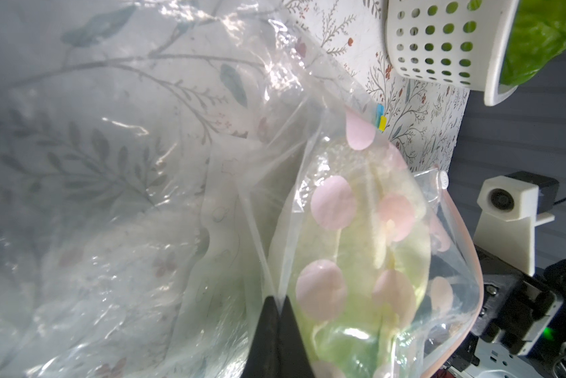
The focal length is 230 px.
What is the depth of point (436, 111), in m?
0.388
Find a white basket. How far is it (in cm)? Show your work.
Position in the image: (437, 33)
Endpoints: (385, 33), (507, 42)
Apparent span = sqrt((507 - 385)^2 + (42 - 33)^2) = 122 px
Real span ≈ 8.5 cm
Depth = focal length * real span / apparent span = 230 * 8.5 / 122 = 16.0 cm
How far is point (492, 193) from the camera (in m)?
0.214
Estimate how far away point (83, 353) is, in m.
0.100
